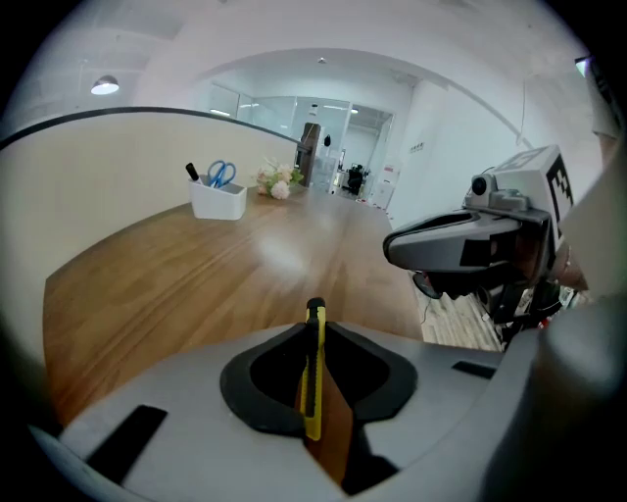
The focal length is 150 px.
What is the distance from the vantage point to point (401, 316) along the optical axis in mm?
180

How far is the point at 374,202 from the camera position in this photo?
2.478 meters

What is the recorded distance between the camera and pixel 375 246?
34.3 centimetres

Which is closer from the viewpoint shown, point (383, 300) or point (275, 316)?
point (275, 316)

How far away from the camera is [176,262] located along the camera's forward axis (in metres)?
0.174

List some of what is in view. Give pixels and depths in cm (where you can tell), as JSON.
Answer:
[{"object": "yellow utility knife", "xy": [314, 383]}, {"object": "wooden table", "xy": [195, 285], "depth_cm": 15.4}]

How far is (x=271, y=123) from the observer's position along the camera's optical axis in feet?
9.048

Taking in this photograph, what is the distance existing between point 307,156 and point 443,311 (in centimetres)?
221.4

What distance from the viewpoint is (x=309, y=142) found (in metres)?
1.377

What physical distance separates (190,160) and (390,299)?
59.0cm

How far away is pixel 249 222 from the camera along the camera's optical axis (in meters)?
0.318

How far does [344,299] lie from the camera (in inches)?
7.51

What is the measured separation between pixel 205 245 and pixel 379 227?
0.477 meters

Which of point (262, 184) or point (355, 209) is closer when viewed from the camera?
point (262, 184)

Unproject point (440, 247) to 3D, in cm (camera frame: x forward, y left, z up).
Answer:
(8.3, -8.6, 0.2)

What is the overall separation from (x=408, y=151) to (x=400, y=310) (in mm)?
2726

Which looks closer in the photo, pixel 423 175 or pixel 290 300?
pixel 290 300

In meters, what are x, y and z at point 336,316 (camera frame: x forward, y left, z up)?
(0.167, -0.027, -0.078)
